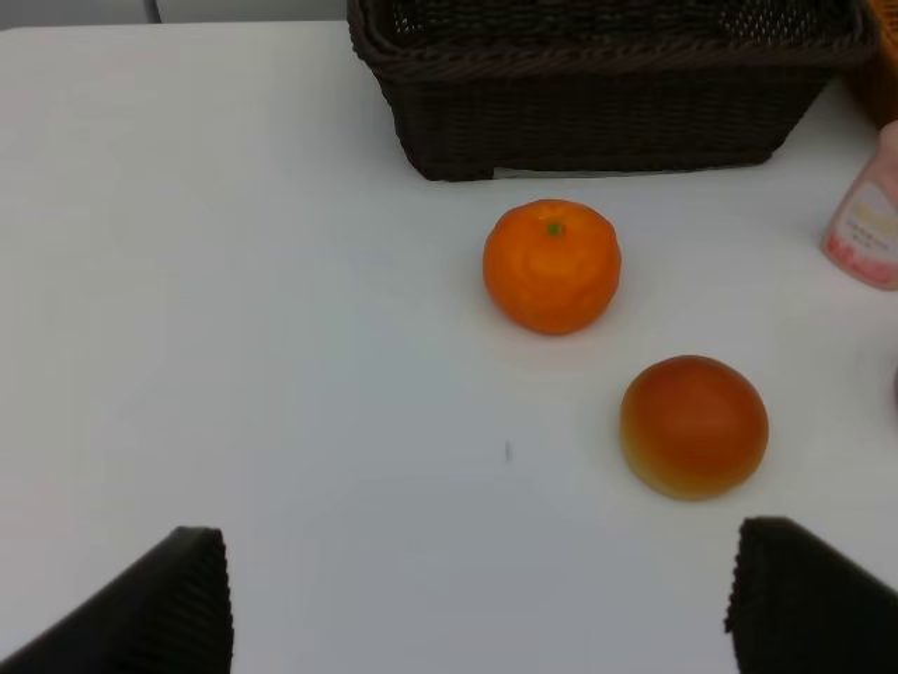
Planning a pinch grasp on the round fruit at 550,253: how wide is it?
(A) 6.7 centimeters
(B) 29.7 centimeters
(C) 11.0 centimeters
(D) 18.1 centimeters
A
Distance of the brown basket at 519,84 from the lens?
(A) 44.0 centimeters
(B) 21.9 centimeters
A
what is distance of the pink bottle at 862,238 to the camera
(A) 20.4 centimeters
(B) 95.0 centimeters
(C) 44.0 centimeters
C
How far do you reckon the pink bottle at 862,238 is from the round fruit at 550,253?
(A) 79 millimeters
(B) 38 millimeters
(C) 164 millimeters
C
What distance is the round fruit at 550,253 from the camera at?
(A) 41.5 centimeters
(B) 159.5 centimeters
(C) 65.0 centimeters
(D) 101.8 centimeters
A
